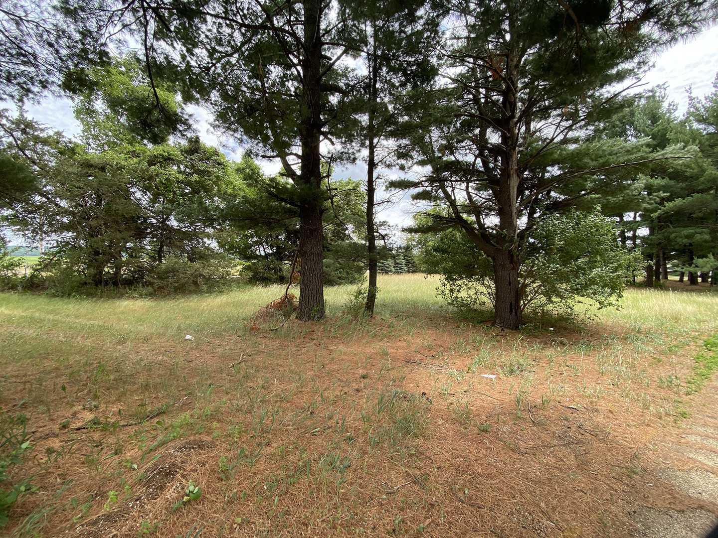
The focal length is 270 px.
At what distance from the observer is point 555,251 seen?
5.97 metres

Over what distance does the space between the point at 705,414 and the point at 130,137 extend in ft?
68.9

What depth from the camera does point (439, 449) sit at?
2252mm

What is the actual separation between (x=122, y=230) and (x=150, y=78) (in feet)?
34.0

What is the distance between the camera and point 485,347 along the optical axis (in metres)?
5.12

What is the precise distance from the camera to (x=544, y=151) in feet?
20.8

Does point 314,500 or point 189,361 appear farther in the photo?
point 189,361

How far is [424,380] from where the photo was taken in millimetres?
3664

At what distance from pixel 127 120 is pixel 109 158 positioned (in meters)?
9.45

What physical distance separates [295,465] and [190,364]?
2838mm

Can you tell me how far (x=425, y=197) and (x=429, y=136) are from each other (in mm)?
1581

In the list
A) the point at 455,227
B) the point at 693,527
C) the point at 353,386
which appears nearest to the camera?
the point at 693,527

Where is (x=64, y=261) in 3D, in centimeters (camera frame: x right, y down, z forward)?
(-1199, -29, 1095)

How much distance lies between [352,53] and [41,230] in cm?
1260

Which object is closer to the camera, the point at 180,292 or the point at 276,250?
the point at 180,292

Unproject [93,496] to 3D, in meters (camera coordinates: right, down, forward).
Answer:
(-1.66, 1.43, 1.69)

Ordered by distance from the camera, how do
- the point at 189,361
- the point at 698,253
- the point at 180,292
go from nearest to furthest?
the point at 189,361
the point at 180,292
the point at 698,253

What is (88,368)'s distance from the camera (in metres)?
3.66

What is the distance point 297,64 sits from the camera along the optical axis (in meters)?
5.87

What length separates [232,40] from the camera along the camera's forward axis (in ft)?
13.9

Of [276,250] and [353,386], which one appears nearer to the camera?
[353,386]

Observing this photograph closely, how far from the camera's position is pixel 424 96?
17.9 ft

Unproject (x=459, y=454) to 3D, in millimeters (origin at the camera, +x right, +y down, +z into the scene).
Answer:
(823, 1514, 2191)
